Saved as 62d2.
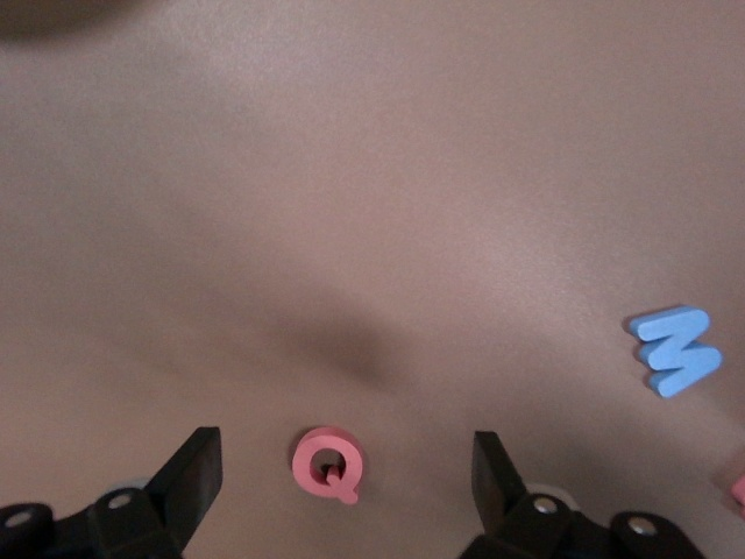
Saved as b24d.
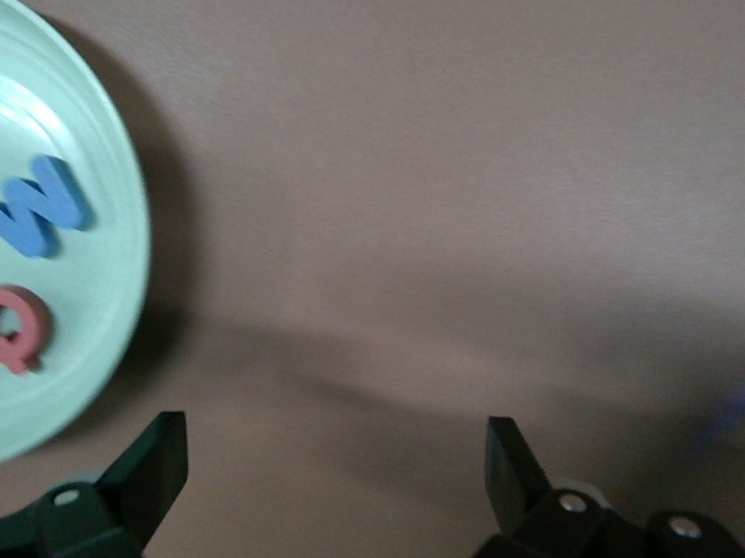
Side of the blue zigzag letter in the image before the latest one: right.
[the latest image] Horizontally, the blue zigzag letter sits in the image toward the left.
